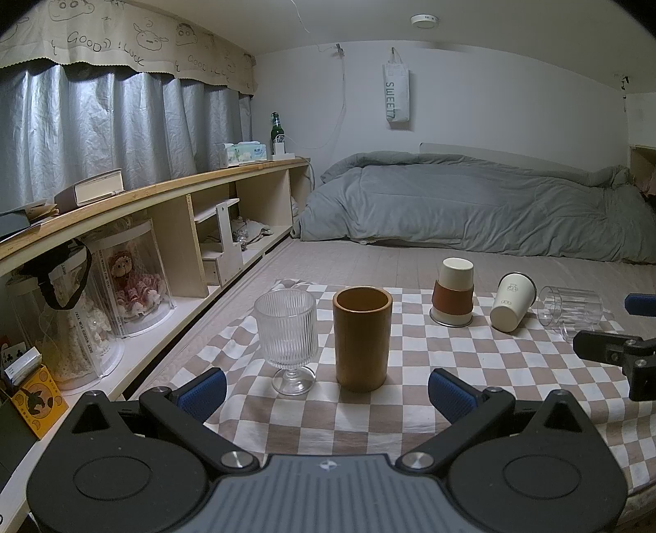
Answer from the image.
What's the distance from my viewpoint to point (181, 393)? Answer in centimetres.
Point (181, 393) sits about 9.9 cm away.
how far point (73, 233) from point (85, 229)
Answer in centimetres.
Close to 2.5 cm.
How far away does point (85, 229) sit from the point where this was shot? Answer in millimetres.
It's about 332 mm away.
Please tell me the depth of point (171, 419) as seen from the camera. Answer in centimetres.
The depth is 7.3 cm.
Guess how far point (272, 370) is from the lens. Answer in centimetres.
42.7 cm or so.
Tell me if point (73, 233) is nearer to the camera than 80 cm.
Yes
